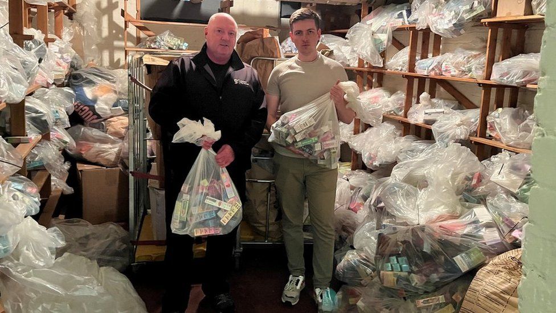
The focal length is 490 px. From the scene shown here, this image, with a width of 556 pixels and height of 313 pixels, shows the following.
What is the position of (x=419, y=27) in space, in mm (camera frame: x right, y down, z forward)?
(908, -830, 3176)

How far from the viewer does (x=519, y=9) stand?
8.00ft

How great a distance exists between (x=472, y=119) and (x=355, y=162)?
4.33 ft

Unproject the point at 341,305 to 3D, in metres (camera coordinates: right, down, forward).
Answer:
(0.34, 0.79, 2.62)

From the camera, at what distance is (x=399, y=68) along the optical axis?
3.50 metres

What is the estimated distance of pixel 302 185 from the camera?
8.78 ft

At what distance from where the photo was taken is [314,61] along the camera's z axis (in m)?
2.60

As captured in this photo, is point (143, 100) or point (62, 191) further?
point (62, 191)

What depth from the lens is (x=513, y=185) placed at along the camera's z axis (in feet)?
7.20

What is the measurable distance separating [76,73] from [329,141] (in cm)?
285

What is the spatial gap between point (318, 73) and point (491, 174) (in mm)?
1019

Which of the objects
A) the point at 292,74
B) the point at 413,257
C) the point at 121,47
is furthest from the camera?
the point at 121,47

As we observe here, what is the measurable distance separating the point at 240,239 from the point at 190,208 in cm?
93

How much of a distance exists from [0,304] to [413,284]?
1651 millimetres

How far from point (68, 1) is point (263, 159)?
116 inches

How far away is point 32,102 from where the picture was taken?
2996 mm

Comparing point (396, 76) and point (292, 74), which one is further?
point (396, 76)

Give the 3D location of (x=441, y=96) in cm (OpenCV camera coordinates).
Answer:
(112, -42, 341)

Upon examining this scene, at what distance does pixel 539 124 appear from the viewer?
955 mm

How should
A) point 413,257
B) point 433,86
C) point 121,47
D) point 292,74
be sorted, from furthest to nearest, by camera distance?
1. point 121,47
2. point 433,86
3. point 292,74
4. point 413,257

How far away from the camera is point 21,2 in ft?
8.39

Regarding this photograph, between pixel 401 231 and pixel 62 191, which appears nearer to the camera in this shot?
pixel 401 231

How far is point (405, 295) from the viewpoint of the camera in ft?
7.29
